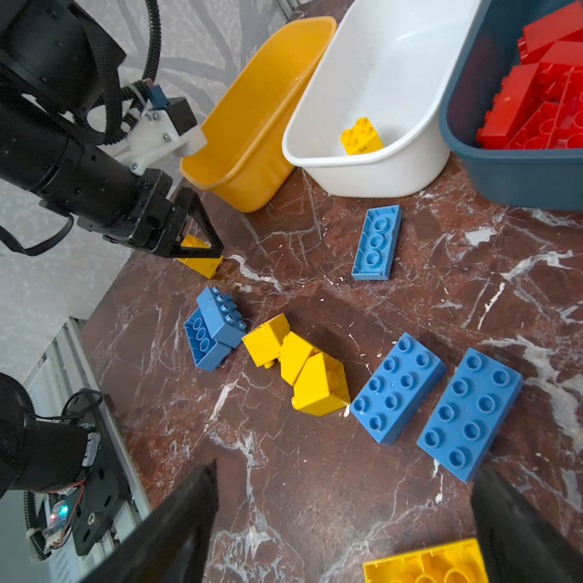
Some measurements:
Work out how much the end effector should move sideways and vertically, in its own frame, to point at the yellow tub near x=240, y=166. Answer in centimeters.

10.3 cm left / 4.3 cm up

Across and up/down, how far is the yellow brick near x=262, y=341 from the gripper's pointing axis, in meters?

0.065 m left / 0.077 m down

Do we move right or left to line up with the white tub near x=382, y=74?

Right

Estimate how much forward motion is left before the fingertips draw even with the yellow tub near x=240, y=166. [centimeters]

31.5 cm

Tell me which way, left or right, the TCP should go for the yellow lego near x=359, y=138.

Right

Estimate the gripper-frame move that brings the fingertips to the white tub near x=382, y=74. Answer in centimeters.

5.7 cm right / 13.1 cm up / 40.2 cm forward

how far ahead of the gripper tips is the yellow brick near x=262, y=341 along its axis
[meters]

0.179 m

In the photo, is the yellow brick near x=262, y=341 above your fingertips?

Yes

